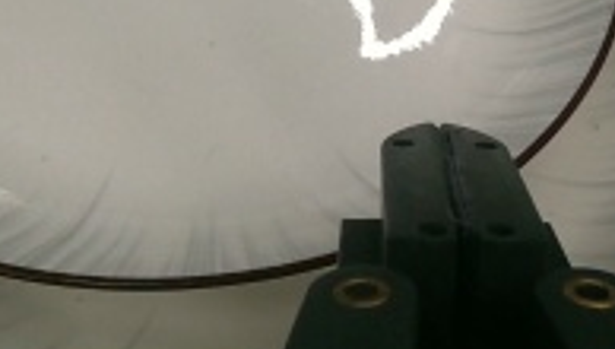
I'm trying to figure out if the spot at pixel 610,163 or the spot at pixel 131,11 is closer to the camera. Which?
The spot at pixel 610,163.
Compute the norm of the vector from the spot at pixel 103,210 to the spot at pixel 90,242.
About 1.1cm.
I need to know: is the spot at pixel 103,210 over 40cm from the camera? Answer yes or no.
No.
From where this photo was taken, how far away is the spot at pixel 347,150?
About 16.9cm.
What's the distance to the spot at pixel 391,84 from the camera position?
About 17.7cm.
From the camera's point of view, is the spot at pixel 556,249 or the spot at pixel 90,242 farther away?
The spot at pixel 90,242.
